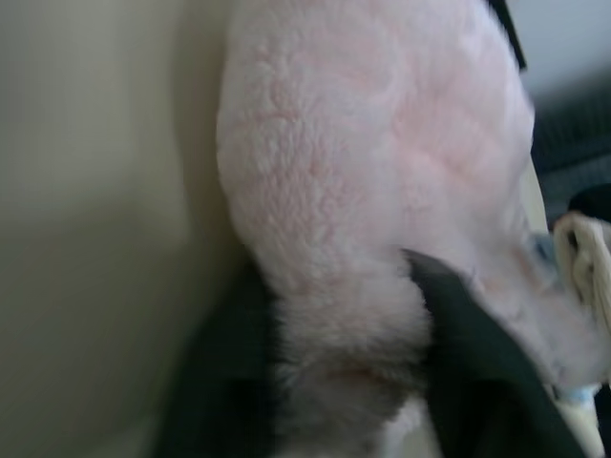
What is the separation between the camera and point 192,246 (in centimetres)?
7.4

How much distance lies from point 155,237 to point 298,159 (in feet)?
0.106

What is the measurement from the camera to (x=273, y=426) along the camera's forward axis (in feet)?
0.220

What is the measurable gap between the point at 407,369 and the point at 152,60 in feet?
0.266

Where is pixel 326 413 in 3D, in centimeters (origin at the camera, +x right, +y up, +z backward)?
(0.4, -3.6, -7.4)

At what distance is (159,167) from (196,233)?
0.053ft

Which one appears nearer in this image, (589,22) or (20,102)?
(20,102)

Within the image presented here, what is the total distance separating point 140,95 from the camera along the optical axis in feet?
0.258

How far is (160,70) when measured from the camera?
80mm

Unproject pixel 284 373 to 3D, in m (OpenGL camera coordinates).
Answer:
(-0.004, -0.025, -0.067)

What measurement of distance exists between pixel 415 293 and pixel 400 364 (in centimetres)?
1.3

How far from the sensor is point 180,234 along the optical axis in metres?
0.075

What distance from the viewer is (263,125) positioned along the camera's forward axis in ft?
0.233

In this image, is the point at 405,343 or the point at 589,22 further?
the point at 589,22

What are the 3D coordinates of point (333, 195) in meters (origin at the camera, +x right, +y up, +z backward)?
(0.005, 0.007, -0.070)

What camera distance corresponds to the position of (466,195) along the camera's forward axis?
0.438ft

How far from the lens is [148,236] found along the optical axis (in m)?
0.074

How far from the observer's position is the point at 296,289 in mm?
70

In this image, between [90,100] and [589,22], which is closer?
[90,100]

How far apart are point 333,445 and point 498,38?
13.7 centimetres

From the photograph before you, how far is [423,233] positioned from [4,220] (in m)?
0.091
